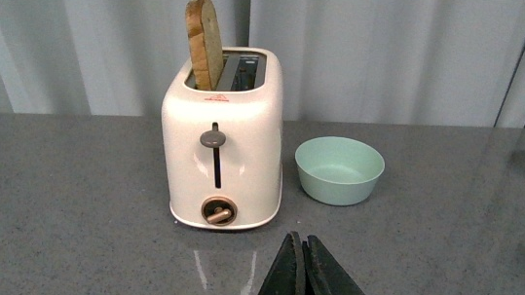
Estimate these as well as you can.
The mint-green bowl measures 11.3 centimeters across.
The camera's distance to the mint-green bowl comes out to 57.7 centimeters.
